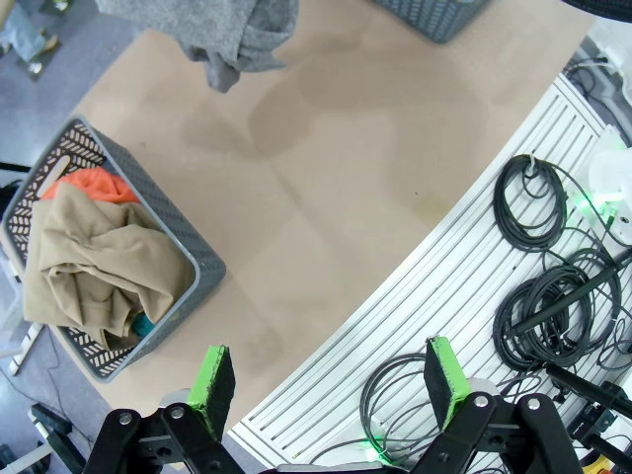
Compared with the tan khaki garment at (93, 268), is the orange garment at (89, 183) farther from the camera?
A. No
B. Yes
B
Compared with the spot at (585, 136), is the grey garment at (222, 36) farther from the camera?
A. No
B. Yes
A
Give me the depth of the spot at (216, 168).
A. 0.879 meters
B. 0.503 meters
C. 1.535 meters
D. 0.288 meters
B
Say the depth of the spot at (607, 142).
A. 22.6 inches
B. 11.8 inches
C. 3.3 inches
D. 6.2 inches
A
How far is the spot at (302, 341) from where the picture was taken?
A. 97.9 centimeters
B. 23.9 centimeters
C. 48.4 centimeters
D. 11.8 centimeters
C
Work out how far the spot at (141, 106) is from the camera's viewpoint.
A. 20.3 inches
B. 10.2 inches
A
